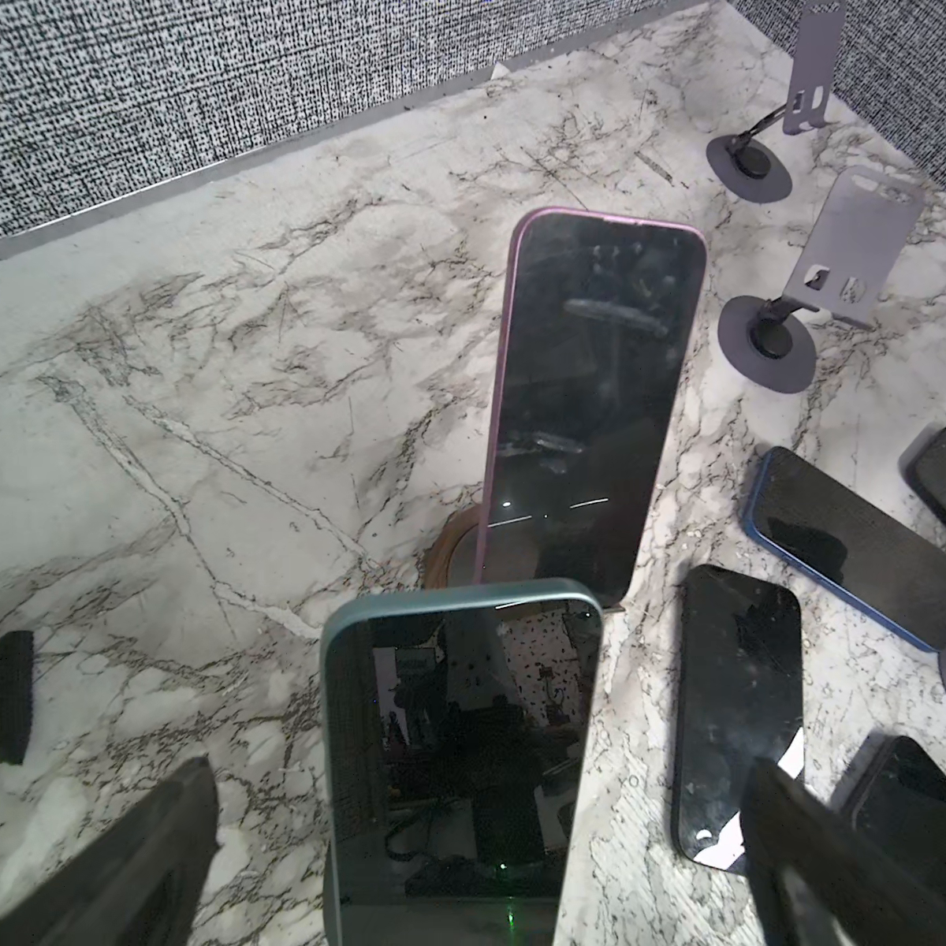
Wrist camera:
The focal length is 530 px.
The blue-edged phone located at [461, 672] lies roughly 3.3 centimeters from the fingertips.
